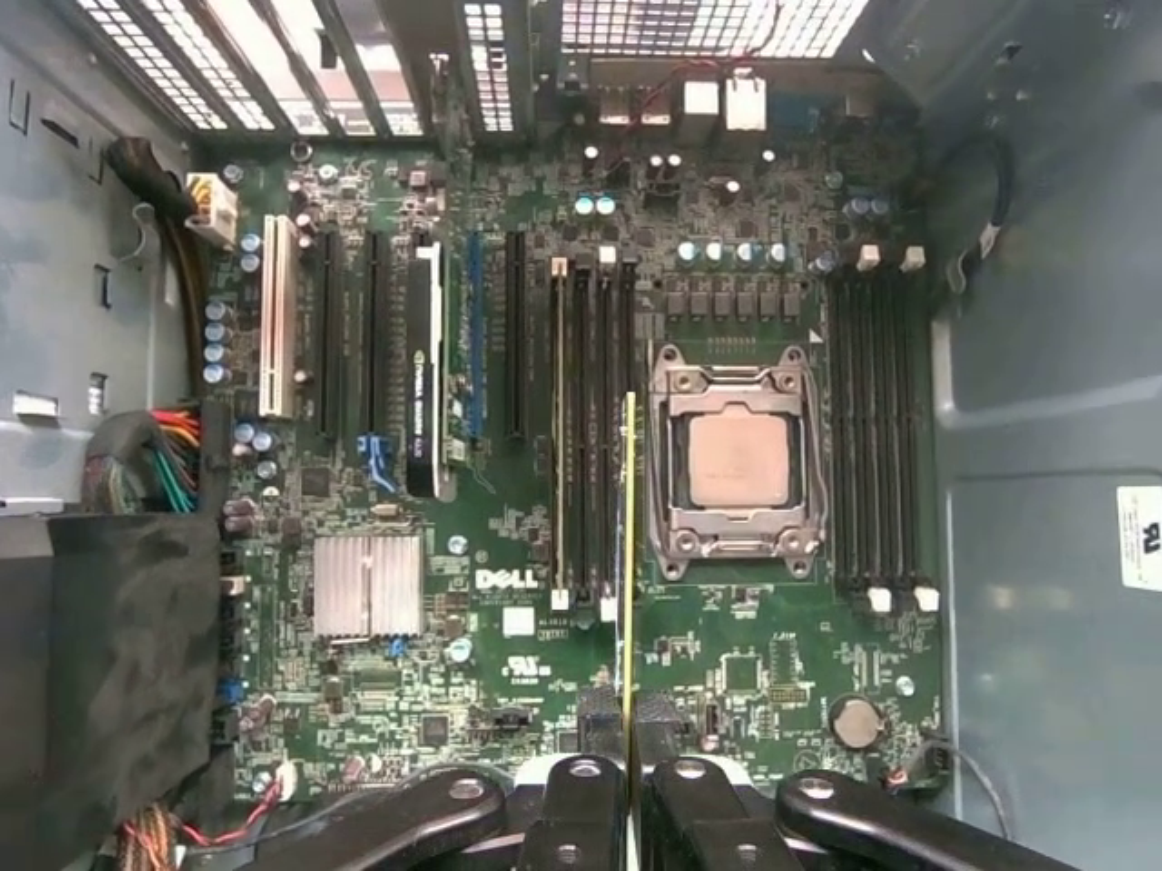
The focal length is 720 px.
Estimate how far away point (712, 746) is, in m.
0.306
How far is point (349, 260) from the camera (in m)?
0.317
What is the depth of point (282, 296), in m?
0.301
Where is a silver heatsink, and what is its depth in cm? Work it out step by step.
Location: (369, 576)
Endpoints: (315, 586), (422, 586)
Apparent size = 422 − 315 = 107 px
Real size ≈ 4.4 cm
Distance = focal length × real size / apparent size = 720 × 4.4 / 107 = 29.6 cm
